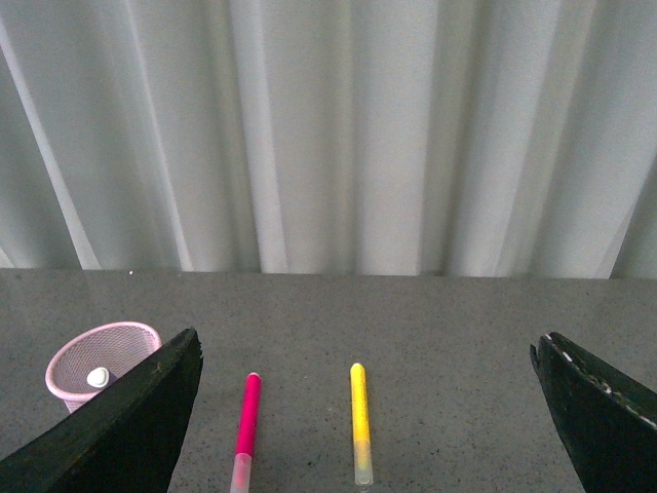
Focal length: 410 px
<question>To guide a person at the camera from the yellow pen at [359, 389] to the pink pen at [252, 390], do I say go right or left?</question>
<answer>left</answer>
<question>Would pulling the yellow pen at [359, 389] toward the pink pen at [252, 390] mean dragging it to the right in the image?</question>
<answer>no</answer>
